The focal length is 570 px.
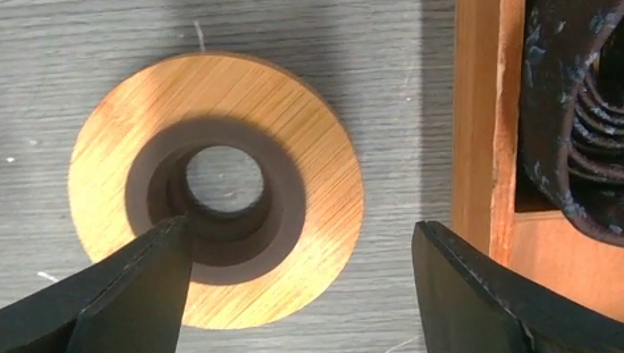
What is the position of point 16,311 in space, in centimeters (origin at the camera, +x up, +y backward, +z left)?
(-2.1, -8.7, 4.5)

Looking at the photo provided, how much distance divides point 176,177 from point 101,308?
0.12 meters

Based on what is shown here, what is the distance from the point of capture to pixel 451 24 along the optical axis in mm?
196

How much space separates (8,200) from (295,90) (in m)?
0.12

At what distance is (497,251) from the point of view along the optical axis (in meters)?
0.17

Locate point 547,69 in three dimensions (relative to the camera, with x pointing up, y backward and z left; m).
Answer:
(0.026, -0.138, -0.057)

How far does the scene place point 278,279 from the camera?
0.660 ft

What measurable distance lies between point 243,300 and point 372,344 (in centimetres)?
6.7

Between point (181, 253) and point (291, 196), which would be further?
point (291, 196)

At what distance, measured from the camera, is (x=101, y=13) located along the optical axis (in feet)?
0.64

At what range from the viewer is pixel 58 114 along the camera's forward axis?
0.21 m

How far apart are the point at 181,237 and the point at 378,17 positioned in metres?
0.10

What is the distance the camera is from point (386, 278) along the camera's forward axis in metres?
0.23

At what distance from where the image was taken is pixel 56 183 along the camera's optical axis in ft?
0.71

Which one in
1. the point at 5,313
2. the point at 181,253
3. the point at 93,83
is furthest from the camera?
the point at 93,83

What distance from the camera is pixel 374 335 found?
0.24 metres

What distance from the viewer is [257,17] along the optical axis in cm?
19.5

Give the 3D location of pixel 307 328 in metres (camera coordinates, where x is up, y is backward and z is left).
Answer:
(-0.063, -0.238, 0.002)

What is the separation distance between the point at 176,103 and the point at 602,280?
0.18 m

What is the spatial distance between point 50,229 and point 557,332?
0.20m

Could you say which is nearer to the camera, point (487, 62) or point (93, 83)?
point (487, 62)

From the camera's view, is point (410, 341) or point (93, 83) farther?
point (410, 341)

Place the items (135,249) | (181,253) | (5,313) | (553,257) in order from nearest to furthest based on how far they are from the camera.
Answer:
(5,313), (135,249), (181,253), (553,257)
